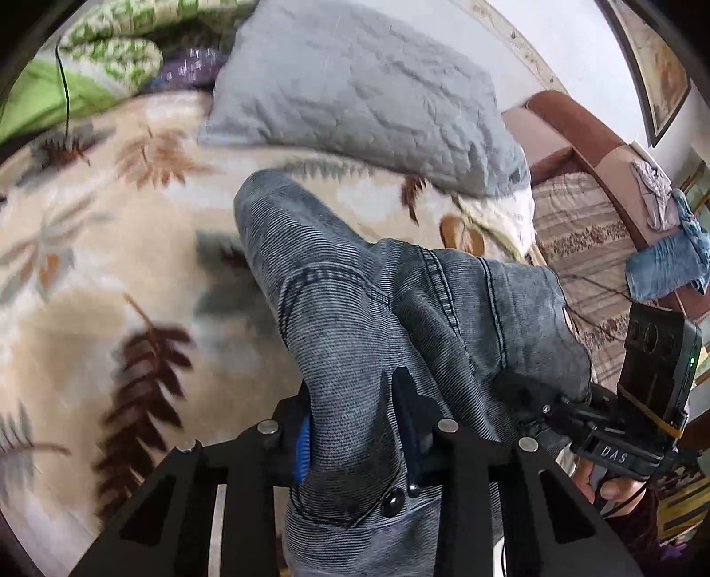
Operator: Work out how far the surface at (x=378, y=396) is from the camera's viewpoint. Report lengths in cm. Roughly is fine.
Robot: 10 cm
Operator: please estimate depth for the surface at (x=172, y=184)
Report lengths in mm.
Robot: 230 mm
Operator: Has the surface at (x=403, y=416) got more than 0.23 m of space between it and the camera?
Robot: no
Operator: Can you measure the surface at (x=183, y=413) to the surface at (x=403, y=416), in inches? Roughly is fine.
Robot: 6 in
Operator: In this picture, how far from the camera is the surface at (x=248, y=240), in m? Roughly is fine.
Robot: 0.13 m
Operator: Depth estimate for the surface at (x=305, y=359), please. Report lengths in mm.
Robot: 102 mm
